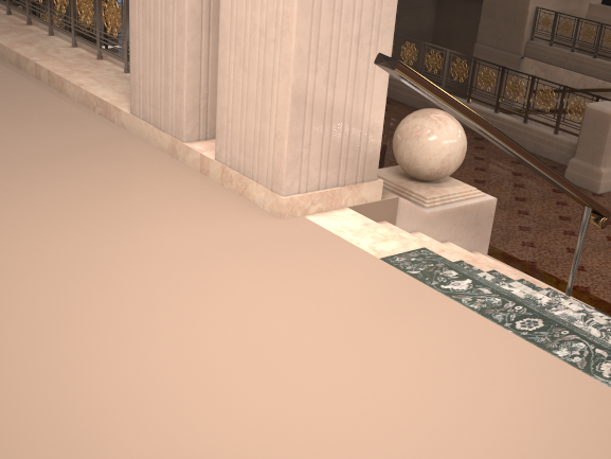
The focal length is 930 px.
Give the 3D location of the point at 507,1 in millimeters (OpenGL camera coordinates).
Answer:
(3338, 3727, -15624)

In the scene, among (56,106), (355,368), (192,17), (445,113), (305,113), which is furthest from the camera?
(56,106)

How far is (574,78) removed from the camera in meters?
14.8

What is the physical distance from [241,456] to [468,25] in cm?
2148

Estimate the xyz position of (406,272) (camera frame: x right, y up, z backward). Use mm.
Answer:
(509, -220, -4701)

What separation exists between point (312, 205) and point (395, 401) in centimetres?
198

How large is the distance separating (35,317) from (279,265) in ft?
4.03

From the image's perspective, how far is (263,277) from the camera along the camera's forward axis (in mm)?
4524

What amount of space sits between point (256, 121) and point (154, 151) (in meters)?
1.13

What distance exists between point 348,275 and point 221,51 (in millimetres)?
1627

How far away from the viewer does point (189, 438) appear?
3.24 metres

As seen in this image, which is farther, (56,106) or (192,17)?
(56,106)

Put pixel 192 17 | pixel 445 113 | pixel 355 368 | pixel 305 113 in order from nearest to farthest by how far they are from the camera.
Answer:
pixel 355 368 → pixel 305 113 → pixel 192 17 → pixel 445 113

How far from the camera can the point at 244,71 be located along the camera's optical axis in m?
5.31

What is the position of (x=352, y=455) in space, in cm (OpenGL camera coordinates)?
(16, -79, -321)

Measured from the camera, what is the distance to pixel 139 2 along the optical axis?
20.0ft

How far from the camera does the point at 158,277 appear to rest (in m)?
4.43

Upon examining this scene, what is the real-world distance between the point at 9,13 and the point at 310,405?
6810mm

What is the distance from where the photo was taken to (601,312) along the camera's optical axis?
20.9 feet

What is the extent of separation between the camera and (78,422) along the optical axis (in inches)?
129

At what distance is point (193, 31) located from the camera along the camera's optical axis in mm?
5752

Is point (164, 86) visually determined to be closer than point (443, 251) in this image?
No

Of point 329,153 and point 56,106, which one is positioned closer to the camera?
point 329,153
